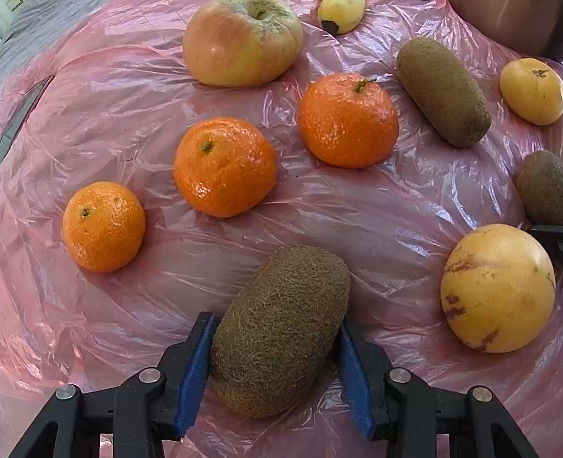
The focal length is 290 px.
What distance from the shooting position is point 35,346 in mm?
105

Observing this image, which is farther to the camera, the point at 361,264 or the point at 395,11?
the point at 395,11

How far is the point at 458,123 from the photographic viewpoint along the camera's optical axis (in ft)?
0.394

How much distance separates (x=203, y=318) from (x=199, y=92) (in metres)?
0.131

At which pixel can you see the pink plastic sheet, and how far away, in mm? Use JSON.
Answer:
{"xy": [366, 217], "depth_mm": 119}

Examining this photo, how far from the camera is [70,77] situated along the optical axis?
199 millimetres

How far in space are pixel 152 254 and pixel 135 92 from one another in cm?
11.8

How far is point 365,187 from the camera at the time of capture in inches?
4.91

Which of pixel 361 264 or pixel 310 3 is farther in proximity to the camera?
pixel 310 3

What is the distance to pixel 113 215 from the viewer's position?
0.115 metres

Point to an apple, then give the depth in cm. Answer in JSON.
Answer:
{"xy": [242, 39], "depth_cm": 13.4}

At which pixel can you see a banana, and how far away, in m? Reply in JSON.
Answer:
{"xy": [335, 0], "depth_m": 0.164}

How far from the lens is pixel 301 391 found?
88mm

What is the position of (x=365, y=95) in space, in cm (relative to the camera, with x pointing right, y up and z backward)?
(3.7, 5.8, -11.4)

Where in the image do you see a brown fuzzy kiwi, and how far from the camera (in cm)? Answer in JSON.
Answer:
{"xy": [278, 351], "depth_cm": 8.6}

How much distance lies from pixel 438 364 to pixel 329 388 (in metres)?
0.043

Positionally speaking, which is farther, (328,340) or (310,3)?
(310,3)

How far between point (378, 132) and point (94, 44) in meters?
0.283

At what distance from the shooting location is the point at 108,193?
4.68 inches

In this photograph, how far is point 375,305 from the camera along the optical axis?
0.342 feet

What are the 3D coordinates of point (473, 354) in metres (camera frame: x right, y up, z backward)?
(0.077, -0.048, -0.090)

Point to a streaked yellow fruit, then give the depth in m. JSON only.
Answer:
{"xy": [498, 287], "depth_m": 0.077}
